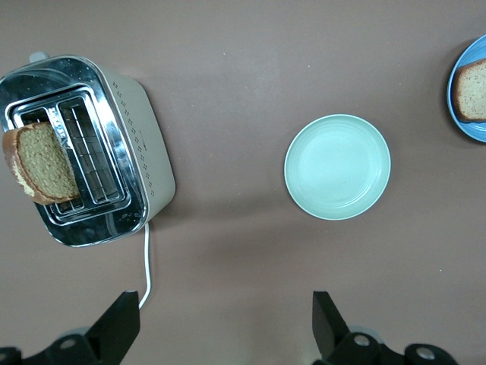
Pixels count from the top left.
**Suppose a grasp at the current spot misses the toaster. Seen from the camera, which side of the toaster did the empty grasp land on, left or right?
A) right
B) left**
A

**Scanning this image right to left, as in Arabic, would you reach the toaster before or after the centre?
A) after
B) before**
A

